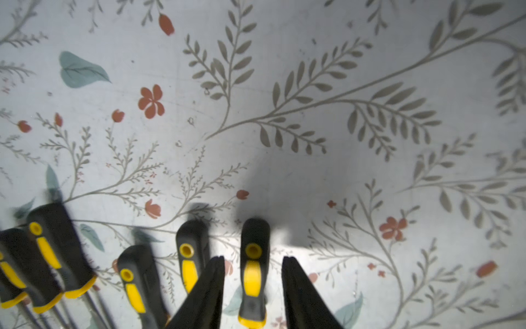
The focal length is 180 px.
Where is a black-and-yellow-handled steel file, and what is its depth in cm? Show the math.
Position in the image: (254, 252)
Edge pixels: (240, 273), (267, 274)
Apparent span = √((267 - 240)² + (274 - 273)²) = 27 px
Real span ≈ 1.4 cm
Depth = focal length × real span / apparent span = 180 × 1.4 / 27 = 9.3 cm
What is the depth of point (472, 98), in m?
0.079
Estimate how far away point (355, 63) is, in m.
0.083
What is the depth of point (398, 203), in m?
0.092
